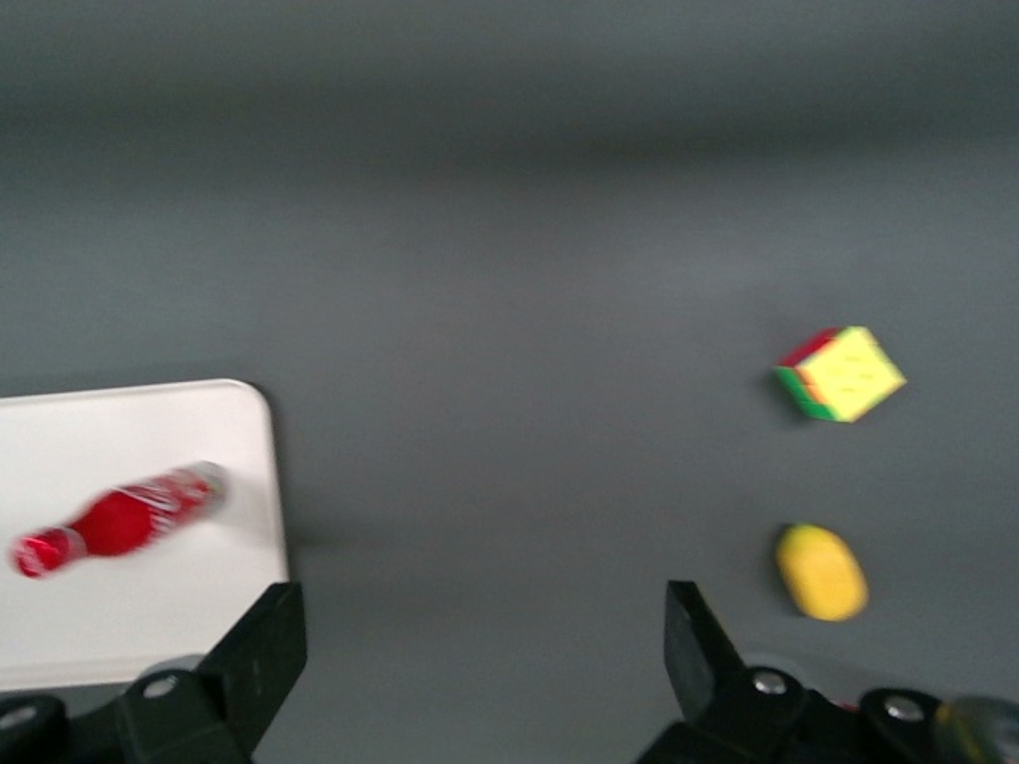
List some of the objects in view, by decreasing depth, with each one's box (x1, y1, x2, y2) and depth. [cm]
white tray: [0, 380, 287, 689]; 55.4 cm
colorful puzzle cube: [775, 326, 906, 422]; 49.0 cm
yellow mango: [775, 524, 868, 621]; 49.0 cm
red soda bottle: [11, 462, 226, 578]; 41.7 cm

